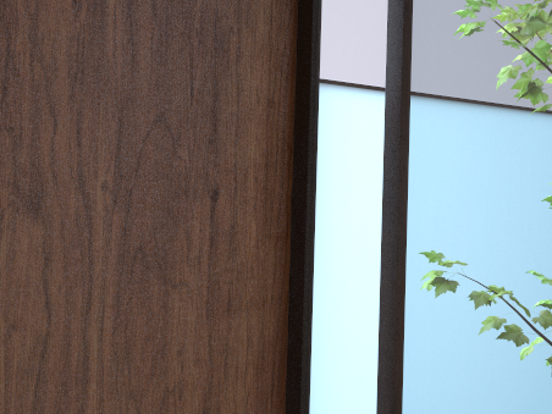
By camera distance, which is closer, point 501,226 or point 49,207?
point 49,207

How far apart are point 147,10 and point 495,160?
80 cm

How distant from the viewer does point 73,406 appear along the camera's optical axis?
2.13 meters

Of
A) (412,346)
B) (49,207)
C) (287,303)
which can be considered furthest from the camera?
(287,303)

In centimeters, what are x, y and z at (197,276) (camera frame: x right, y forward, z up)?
(-17, 240, -15)

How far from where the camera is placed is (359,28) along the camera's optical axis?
8.37 ft

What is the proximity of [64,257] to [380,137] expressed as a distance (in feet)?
2.70

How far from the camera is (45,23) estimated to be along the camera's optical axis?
2.01 metres

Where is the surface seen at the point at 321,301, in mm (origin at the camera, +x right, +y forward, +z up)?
(106, 2628, -222)

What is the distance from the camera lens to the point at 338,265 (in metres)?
2.60

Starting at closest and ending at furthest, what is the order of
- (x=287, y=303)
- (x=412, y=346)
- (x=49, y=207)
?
(x=49, y=207)
(x=412, y=346)
(x=287, y=303)

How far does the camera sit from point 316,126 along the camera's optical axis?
2.63m

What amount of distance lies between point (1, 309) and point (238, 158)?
0.73m

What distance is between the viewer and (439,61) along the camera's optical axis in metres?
2.43

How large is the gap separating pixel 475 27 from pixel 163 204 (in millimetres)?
777

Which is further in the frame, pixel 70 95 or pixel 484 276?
pixel 484 276

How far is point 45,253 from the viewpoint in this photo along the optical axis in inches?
80.7

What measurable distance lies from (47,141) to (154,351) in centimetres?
53

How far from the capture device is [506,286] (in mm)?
2341

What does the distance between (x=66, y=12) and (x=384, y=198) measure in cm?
87

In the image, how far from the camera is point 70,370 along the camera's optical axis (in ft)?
6.95

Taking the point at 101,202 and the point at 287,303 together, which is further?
the point at 287,303

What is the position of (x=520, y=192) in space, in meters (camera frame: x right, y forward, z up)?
(0.51, 2.32, 0.03)
